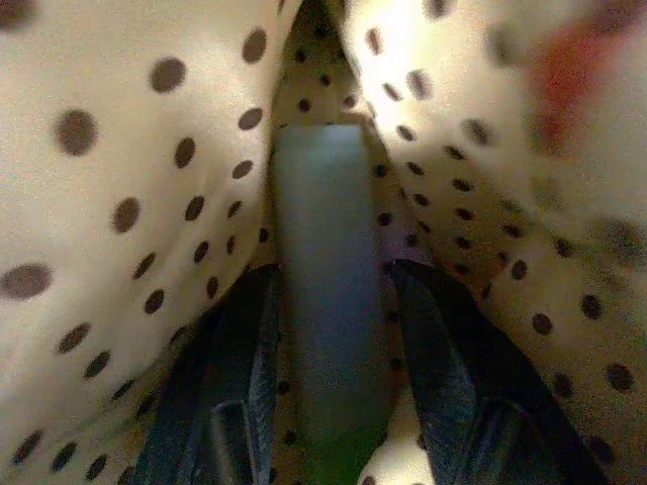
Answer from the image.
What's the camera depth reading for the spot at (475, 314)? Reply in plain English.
It's roughly 7.6cm from the lens.
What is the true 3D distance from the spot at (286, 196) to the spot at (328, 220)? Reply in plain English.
About 1.2cm.
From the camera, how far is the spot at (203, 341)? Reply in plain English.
About 6.9cm from the camera.
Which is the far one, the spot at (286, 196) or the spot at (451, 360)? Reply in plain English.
The spot at (286, 196) is further.
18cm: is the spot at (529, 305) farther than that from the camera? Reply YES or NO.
NO
